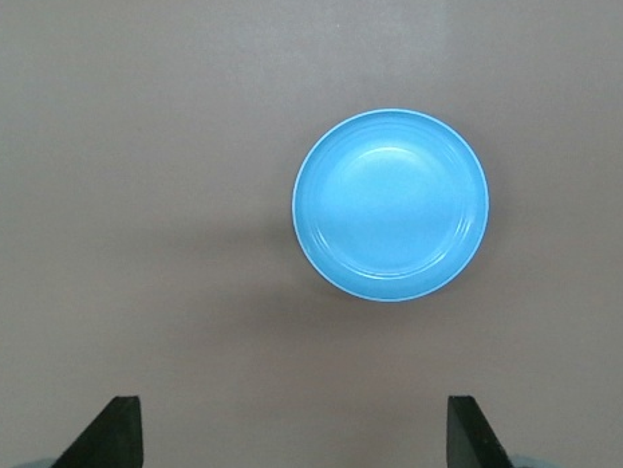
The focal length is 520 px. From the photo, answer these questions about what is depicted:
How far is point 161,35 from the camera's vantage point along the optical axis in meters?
0.514

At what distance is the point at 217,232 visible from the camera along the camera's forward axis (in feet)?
1.829

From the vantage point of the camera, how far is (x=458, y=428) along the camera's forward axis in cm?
13.6

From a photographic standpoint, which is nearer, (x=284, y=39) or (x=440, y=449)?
(x=284, y=39)

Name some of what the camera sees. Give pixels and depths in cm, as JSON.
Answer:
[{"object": "blue plate", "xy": [391, 207], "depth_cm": 53.7}]

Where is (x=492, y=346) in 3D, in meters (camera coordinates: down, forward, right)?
(0.125, 0.573, 0.201)

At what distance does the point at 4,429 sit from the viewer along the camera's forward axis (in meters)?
0.622

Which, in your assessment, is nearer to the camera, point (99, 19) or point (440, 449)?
point (99, 19)

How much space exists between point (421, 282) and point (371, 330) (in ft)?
0.264

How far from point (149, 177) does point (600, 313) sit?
0.508m

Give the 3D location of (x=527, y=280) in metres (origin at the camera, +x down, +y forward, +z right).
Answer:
(0.051, 0.555, 0.233)

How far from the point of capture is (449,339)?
573 millimetres

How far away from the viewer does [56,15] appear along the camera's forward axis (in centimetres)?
51.5

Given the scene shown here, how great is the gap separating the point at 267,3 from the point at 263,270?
0.273m

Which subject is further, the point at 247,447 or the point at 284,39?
the point at 247,447

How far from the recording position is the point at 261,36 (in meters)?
0.511

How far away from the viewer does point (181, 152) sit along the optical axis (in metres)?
0.540

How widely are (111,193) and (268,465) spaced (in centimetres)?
35.8
